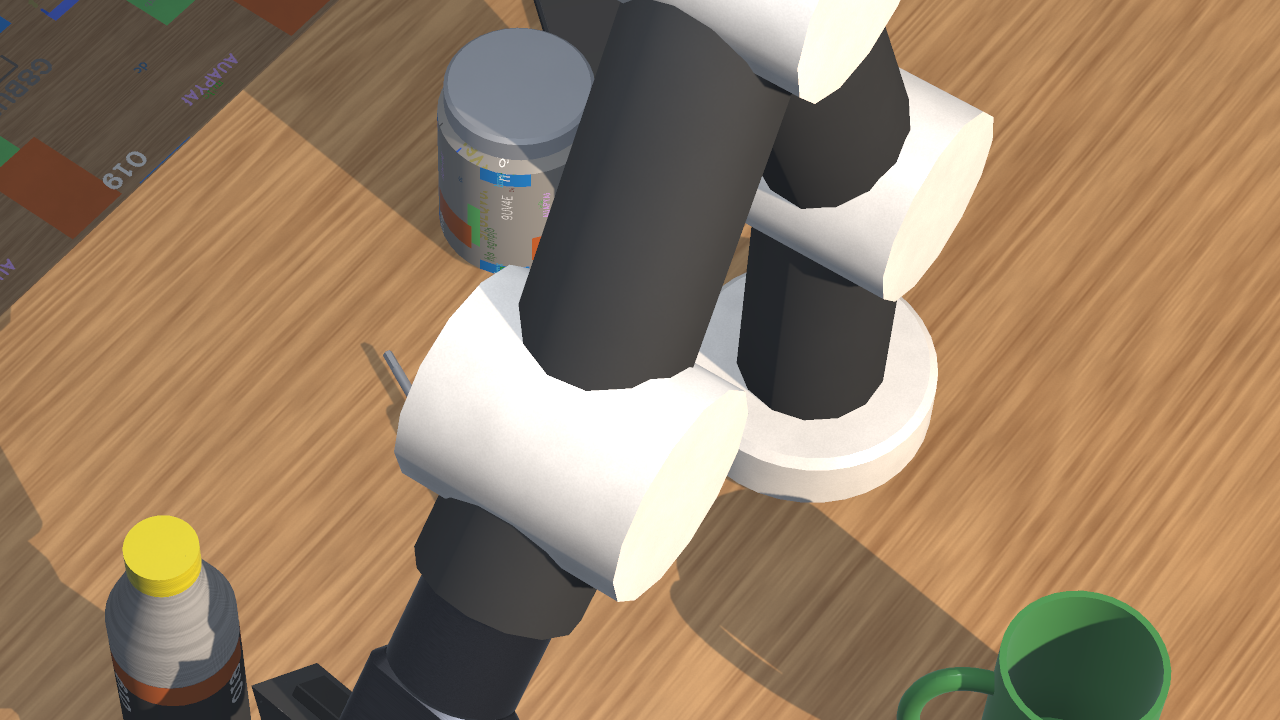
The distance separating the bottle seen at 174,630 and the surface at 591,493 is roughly 0.2 m.
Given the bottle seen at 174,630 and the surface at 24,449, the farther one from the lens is the surface at 24,449.
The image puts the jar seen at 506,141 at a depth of 1.5 m.
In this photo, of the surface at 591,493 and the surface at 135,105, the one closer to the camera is the surface at 591,493.
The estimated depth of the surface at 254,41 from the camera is 2.6 m.
